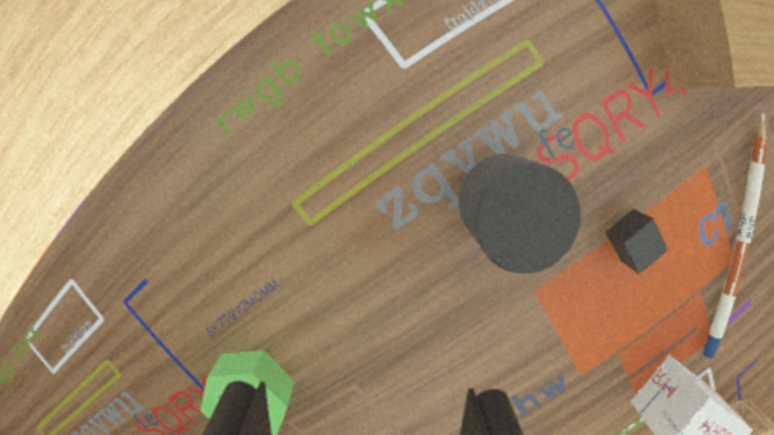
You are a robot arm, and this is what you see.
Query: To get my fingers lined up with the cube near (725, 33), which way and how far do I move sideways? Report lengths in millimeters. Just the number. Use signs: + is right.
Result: 130
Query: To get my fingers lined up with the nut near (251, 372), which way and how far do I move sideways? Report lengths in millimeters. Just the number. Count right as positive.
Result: -51
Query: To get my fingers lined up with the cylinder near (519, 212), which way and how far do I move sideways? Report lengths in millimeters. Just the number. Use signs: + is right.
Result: 51
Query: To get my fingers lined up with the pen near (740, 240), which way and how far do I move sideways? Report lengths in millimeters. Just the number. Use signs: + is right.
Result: 193
